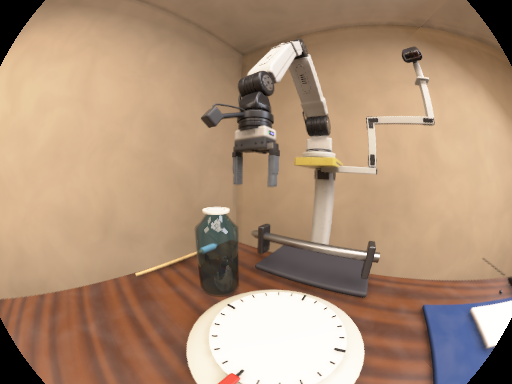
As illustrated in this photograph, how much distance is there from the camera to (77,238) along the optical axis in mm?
666

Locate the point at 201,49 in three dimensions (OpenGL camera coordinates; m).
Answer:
(-0.572, 1.495, -1.302)

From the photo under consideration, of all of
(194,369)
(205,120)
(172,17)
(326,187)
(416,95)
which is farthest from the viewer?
(172,17)

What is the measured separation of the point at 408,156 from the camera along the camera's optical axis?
95.9 centimetres

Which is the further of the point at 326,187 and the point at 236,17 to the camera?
the point at 236,17

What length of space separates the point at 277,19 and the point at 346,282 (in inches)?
83.24

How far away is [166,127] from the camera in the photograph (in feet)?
3.952

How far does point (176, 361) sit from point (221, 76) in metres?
2.114

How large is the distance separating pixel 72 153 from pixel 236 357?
132.1 centimetres

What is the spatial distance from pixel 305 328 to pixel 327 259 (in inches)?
8.62

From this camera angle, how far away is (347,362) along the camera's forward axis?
0.280ft

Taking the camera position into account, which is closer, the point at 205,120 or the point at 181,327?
the point at 181,327

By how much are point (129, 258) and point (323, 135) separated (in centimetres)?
149.1

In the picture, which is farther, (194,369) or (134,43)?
(134,43)

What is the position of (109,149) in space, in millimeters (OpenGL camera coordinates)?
(-1003, 291, -849)

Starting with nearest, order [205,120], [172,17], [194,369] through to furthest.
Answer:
1. [194,369]
2. [205,120]
3. [172,17]

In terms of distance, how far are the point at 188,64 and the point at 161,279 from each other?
1.757 m

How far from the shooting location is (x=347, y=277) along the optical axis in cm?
25.3

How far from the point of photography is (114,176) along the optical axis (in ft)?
2.969

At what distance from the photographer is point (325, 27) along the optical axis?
112.0 centimetres

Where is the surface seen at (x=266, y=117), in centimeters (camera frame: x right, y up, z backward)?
(1.8, 12.9, -27.8)

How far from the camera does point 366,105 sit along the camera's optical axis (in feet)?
3.654

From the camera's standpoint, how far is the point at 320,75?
1305 mm
